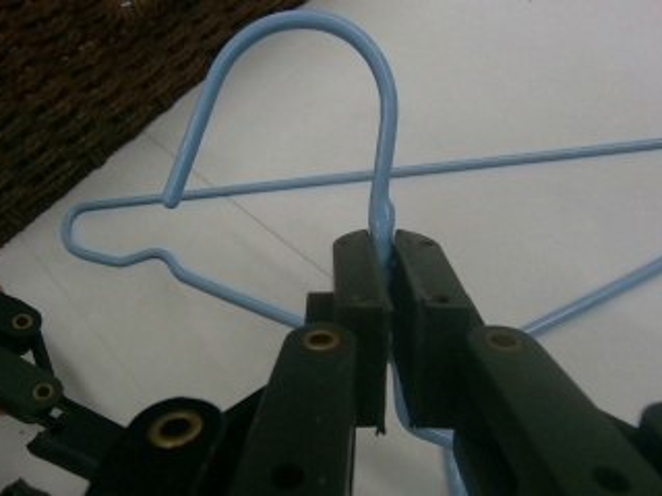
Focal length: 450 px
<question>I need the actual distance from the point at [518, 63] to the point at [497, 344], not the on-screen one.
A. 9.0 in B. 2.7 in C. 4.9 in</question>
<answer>A. 9.0 in</answer>
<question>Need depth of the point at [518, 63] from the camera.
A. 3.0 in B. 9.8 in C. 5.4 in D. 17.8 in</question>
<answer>B. 9.8 in</answer>
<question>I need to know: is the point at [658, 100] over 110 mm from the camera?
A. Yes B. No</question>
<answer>A. Yes</answer>
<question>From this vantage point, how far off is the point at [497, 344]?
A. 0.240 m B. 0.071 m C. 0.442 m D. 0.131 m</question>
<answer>B. 0.071 m</answer>
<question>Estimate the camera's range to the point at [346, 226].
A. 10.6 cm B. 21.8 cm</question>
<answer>B. 21.8 cm</answer>
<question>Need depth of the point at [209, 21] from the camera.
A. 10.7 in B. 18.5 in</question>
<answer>A. 10.7 in</answer>
